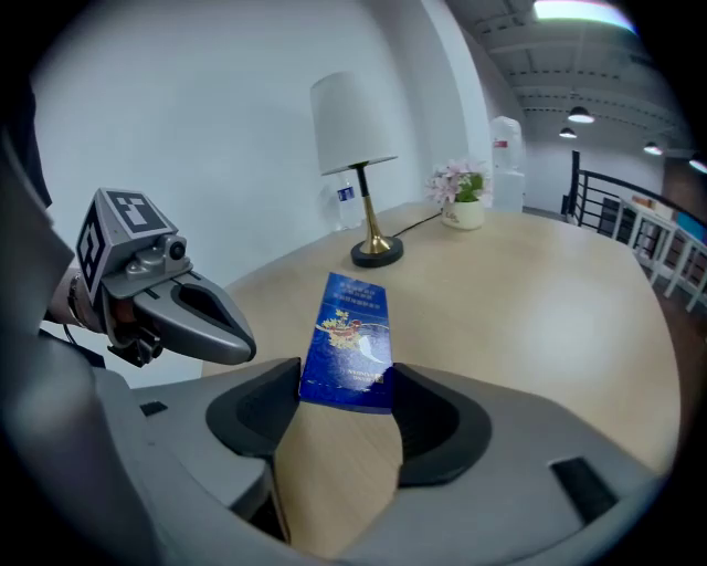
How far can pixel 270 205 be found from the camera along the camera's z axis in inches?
20.45

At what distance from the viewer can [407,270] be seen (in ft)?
1.041

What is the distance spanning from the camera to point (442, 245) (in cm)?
36.1

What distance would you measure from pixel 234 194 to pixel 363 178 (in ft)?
1.435

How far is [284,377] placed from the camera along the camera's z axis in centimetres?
7.3

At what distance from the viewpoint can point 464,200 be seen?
0.357m

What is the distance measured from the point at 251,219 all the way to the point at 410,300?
0.553m

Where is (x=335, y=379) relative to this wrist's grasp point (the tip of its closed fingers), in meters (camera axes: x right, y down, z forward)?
(-0.001, 0.002, -0.022)

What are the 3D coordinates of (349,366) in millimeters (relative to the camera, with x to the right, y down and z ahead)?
(0, 50, 91)

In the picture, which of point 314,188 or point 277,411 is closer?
point 277,411

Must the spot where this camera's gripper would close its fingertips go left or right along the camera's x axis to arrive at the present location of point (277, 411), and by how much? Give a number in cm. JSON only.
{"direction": "left", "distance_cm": 2.8}

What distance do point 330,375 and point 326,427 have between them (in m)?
0.105

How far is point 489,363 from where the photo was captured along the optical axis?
0.451ft

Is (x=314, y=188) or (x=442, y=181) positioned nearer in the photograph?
(x=442, y=181)

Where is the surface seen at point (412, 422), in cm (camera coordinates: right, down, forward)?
(3.0, 6.8, 6.3)

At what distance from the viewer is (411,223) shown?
1.731 ft

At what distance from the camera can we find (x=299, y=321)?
10.83 inches

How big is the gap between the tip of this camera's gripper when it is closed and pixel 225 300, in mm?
126

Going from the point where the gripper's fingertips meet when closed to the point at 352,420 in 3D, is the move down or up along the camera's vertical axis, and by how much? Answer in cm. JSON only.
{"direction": "down", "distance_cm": 8.3}

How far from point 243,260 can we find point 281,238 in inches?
6.15

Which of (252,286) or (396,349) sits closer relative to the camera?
(396,349)

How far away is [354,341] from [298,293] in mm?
273

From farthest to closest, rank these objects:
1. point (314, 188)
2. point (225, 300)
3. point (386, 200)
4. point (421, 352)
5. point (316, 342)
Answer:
point (386, 200)
point (314, 188)
point (421, 352)
point (225, 300)
point (316, 342)

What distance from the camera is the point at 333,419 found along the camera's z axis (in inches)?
5.48

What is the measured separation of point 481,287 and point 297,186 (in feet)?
2.036

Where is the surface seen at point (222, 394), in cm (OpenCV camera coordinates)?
(-4.5, 4.0, 4.4)

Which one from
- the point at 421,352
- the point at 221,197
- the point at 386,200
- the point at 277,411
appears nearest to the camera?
the point at 277,411
